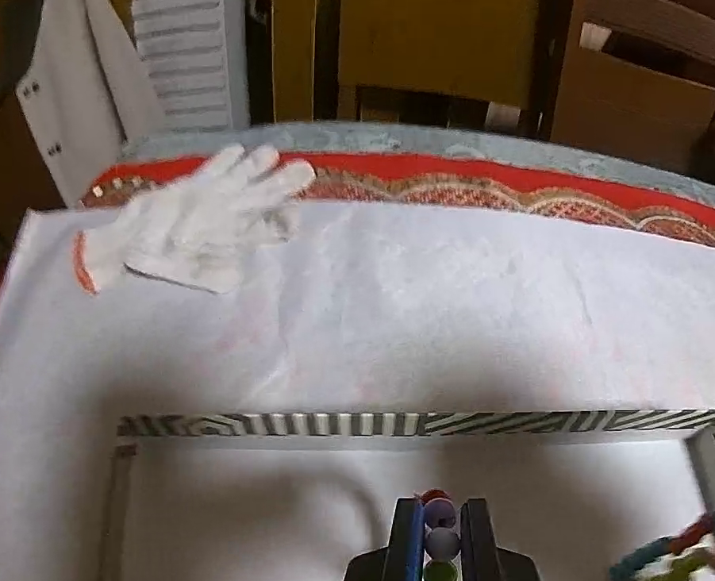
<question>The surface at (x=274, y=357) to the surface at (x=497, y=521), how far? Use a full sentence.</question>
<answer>Going straight from the surface at (x=274, y=357) to the surface at (x=497, y=521) covers 0.153 m.</answer>
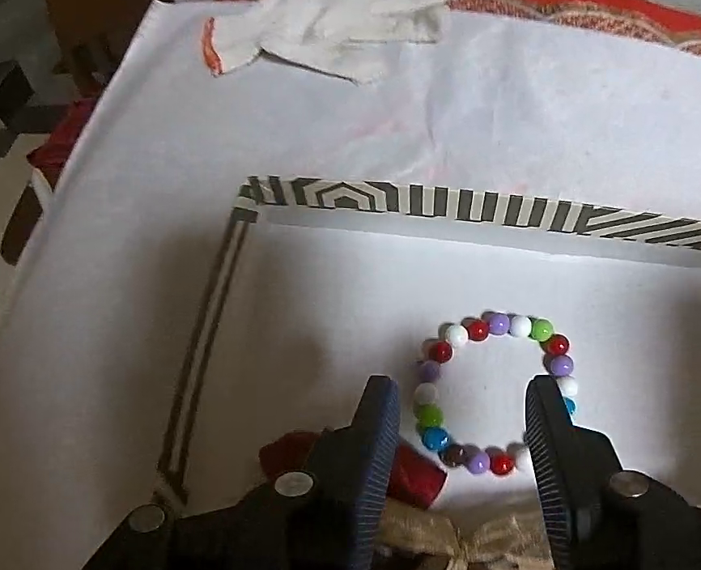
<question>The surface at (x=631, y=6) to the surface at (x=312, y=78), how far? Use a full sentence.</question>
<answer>Going straight from the surface at (x=631, y=6) to the surface at (x=312, y=78) covers 0.270 m.</answer>
